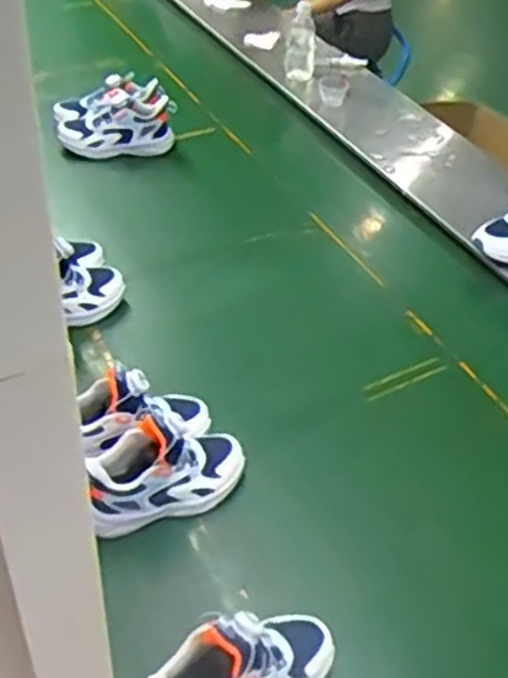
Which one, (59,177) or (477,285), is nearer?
(477,285)

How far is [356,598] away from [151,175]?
2.861 ft

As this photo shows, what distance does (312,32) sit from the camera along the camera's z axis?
1643 mm

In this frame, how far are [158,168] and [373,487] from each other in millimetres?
780

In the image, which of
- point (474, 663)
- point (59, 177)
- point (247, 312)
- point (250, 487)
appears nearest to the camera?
point (474, 663)

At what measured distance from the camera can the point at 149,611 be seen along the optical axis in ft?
2.935

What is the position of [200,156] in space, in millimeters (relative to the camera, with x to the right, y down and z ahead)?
(-100, -344, 1510)

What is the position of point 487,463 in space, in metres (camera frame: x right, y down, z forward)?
(0.287, 0.152, 0.990)

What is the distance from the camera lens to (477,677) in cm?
85.1

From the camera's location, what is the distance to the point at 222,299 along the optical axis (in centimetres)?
122.4

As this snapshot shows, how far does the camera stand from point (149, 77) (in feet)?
4.923

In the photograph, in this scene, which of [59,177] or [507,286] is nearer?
[507,286]

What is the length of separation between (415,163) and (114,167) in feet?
2.044

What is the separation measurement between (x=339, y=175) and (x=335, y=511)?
0.872m

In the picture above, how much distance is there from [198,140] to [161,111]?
0.299 feet

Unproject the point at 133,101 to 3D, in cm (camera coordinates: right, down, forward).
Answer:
(-21.8, -42.9, 144.9)

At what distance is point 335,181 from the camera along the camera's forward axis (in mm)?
1651

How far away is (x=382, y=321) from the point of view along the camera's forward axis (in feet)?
4.006

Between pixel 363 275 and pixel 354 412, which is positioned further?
pixel 363 275

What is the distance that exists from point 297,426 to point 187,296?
0.287m

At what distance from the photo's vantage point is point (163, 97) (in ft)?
4.853

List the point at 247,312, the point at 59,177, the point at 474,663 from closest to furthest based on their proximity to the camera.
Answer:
the point at 474,663 → the point at 247,312 → the point at 59,177

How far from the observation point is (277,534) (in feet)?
3.095
